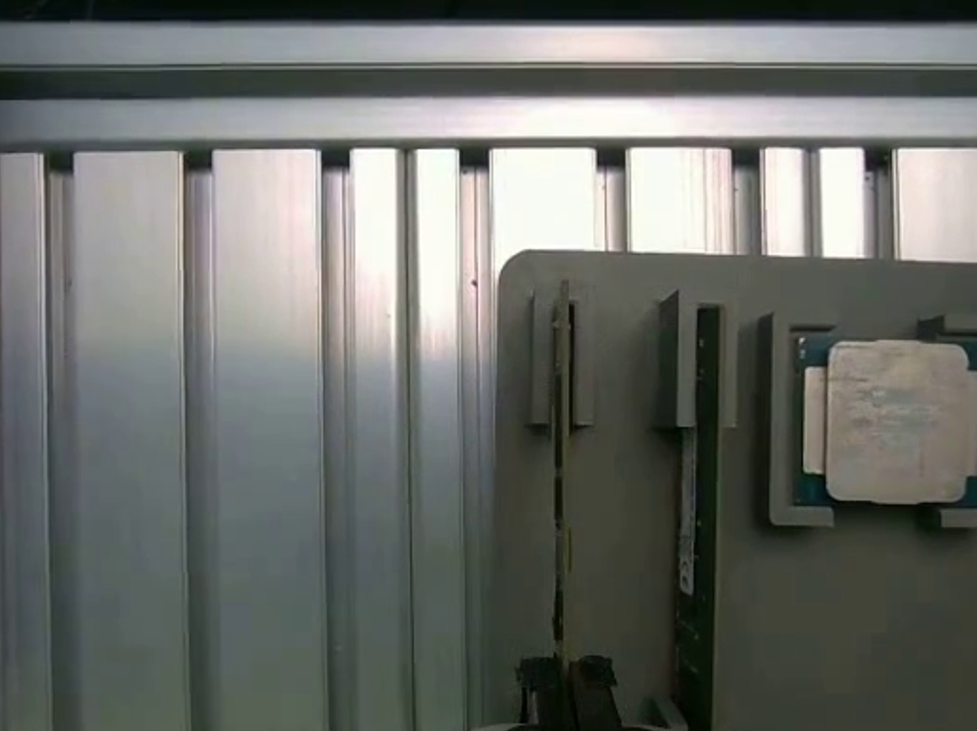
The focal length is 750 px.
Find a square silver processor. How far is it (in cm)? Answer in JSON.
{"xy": [898, 422], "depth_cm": 19.6}
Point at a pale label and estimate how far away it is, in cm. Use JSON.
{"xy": [688, 503], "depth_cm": 19.6}
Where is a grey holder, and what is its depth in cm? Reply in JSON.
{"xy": [862, 629], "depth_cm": 20.9}
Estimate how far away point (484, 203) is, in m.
0.219
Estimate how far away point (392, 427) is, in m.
0.214
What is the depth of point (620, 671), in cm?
20.7
